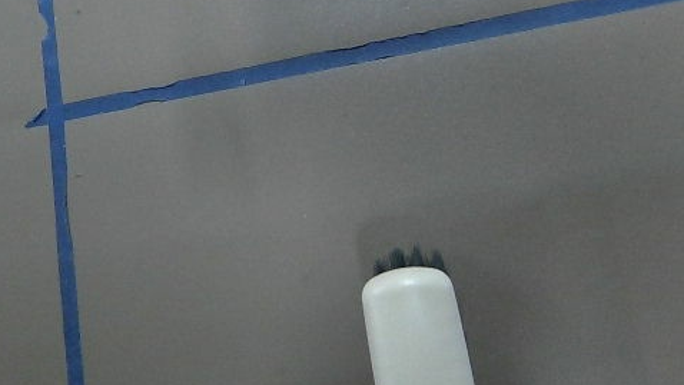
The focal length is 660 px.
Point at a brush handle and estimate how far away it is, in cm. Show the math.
Location: (418, 355)
Edges: (375, 382), (469, 364)
Span in pixels = sqrt((469 - 375)^2 + (382 - 364)^2) = 96 px
Physical span ≈ 4.0 cm
Depth = focal length * physical span / span in pixels = 660 * 4.0 / 96 = 27.5 cm
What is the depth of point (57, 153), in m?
0.379
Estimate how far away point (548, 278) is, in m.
0.317
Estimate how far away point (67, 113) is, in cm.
38.0
